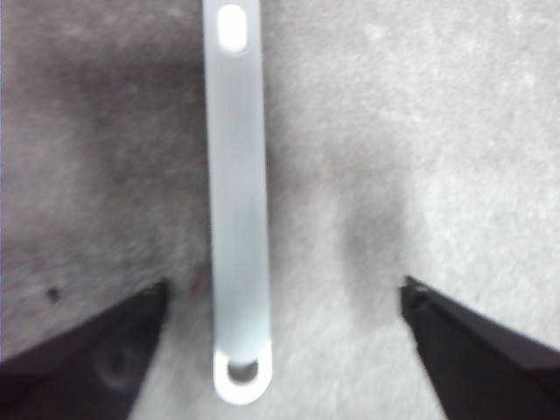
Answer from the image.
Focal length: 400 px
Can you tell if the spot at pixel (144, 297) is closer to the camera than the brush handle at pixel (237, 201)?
Yep
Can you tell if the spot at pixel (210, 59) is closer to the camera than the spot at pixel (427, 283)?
Yep
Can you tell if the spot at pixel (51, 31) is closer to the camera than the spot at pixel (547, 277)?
Yep
